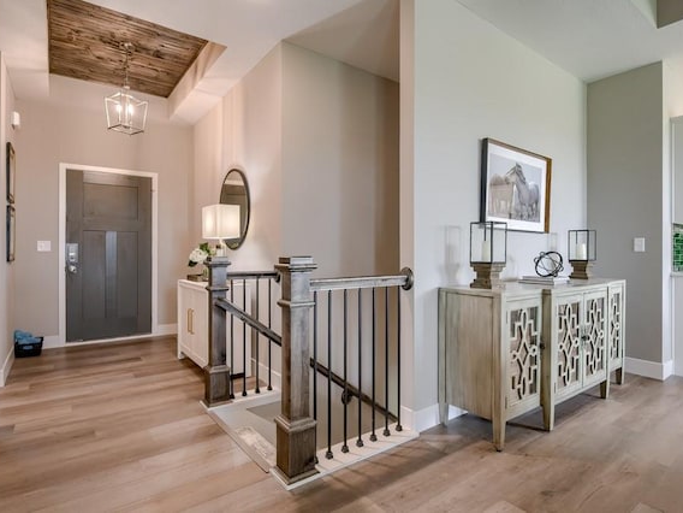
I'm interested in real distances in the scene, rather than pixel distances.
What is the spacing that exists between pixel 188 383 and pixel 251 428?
0.90m

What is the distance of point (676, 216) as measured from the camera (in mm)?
3403

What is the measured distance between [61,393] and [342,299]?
7.28ft

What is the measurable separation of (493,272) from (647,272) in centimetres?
199

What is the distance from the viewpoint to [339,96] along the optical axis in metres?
3.39

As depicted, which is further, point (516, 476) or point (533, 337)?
point (533, 337)

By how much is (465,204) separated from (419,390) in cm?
124

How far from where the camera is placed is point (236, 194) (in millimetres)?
3867

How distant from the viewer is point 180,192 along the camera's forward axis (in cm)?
528

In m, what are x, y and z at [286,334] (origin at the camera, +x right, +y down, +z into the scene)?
(-0.26, 0.37, 1.93)

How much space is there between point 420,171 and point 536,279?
3.65 ft

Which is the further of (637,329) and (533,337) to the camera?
(637,329)

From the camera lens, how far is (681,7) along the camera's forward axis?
2699 millimetres

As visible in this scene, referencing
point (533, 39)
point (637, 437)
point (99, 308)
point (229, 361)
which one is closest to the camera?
point (637, 437)

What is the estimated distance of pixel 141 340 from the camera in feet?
15.8

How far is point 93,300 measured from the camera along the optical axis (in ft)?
15.5

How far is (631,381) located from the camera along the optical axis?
10.7 feet

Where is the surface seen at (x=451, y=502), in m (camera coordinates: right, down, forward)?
(0.47, 1.04, 1.69)

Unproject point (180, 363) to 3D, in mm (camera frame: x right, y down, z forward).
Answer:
(-1507, 1001, 3831)

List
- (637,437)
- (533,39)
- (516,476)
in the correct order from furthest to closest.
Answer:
(533,39), (637,437), (516,476)

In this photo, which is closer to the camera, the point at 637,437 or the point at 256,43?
the point at 637,437

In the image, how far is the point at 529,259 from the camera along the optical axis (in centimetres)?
320

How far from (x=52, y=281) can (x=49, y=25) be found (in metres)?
2.53
